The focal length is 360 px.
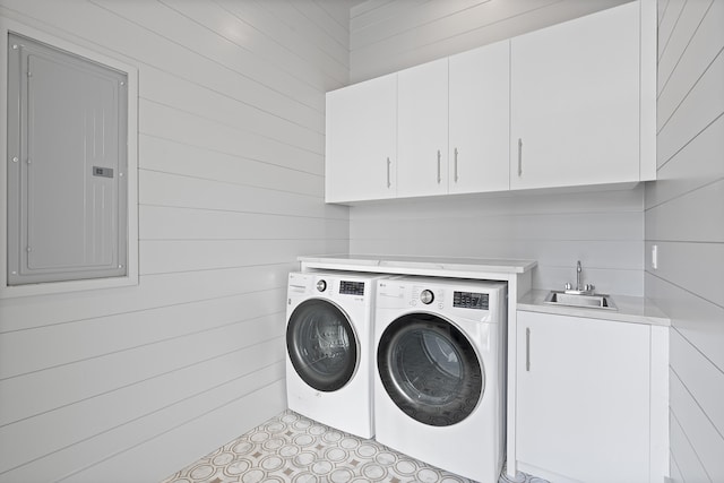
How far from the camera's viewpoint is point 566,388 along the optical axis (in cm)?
154

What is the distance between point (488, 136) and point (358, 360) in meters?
1.39

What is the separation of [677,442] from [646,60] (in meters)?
1.51

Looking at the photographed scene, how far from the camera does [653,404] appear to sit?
1.39 m

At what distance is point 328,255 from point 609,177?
5.78 ft

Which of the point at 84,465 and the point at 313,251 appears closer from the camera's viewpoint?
the point at 84,465

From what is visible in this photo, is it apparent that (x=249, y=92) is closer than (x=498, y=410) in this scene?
No

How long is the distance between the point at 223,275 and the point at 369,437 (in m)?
1.15

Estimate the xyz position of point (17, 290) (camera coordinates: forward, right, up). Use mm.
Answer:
(1207, -1147, -162)

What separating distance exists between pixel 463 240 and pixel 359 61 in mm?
1652

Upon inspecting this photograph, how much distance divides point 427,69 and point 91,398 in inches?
90.9

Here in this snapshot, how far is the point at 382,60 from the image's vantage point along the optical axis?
279cm

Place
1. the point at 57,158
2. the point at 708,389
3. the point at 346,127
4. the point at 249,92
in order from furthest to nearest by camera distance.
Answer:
1. the point at 346,127
2. the point at 249,92
3. the point at 57,158
4. the point at 708,389

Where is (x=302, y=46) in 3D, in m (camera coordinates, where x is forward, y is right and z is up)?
(2.42, -0.40, 1.30)

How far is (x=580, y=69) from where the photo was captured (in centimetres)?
170

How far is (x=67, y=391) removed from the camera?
4.42 feet

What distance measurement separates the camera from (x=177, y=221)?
1.70 metres

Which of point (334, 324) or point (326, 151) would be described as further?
point (326, 151)

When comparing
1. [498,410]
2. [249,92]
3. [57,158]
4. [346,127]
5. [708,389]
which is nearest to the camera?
[708,389]

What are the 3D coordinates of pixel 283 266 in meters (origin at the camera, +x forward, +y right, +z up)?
(2.28, -0.49, -0.16)

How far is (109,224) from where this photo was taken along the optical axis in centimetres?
144

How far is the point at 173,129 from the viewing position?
66.2 inches

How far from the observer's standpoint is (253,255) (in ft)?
6.85
